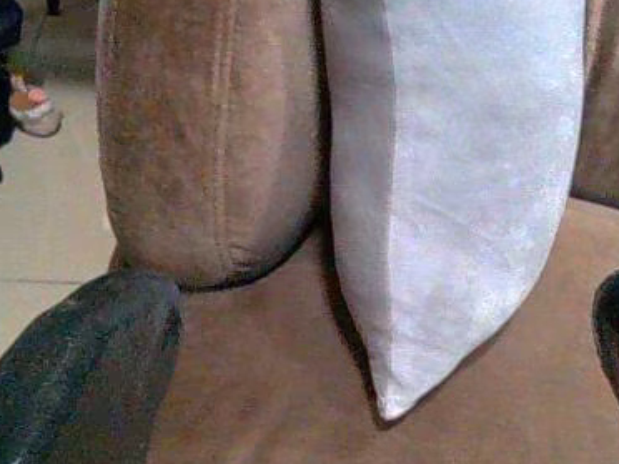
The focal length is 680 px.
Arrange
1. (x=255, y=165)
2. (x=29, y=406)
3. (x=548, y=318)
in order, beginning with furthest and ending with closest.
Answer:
(x=548, y=318) > (x=255, y=165) > (x=29, y=406)

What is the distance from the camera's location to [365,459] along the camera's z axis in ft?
1.380

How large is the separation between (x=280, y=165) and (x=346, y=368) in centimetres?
14.6

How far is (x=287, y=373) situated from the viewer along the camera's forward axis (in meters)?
0.464

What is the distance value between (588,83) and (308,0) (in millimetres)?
327

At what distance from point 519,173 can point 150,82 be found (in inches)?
8.80

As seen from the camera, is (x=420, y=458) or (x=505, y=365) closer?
(x=420, y=458)

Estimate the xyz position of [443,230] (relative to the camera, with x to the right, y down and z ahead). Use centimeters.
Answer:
(7.9, -0.1, 39.5)

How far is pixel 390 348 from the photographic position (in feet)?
1.345

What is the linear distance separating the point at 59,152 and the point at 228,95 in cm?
81.3

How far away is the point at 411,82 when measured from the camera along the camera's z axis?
37.5 centimetres

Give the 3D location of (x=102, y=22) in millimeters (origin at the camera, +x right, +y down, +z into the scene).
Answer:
(-122, -124, 408)

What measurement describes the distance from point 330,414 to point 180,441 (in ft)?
0.318

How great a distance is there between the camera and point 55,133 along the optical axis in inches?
46.05

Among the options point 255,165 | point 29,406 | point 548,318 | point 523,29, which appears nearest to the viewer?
point 29,406

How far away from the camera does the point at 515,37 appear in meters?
0.373

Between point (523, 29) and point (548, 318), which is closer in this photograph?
point (523, 29)

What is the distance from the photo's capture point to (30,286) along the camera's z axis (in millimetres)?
944

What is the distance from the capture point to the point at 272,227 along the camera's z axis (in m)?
0.490

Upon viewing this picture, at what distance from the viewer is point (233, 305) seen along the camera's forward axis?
510mm

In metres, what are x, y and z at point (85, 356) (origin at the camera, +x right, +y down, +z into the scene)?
(-0.023, 0.013, 0.072)

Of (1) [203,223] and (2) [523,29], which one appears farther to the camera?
(1) [203,223]

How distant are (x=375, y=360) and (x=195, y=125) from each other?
0.594 ft
